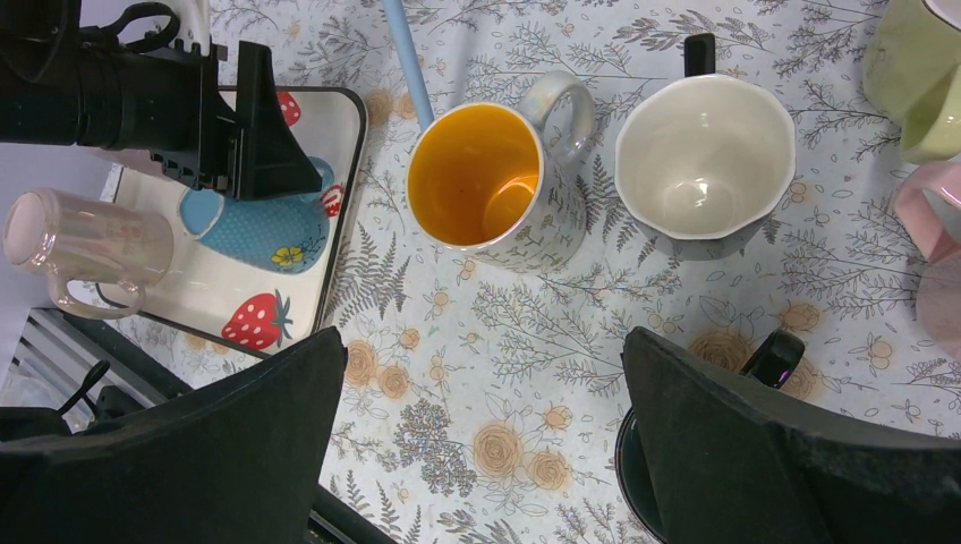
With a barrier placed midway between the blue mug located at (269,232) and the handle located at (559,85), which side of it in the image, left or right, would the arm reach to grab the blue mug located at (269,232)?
left
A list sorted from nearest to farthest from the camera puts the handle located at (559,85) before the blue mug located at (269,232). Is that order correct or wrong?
correct
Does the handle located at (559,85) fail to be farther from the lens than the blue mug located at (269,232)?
yes
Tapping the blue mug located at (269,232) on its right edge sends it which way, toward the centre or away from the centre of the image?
away from the centre
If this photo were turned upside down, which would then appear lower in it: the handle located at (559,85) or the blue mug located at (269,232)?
the handle
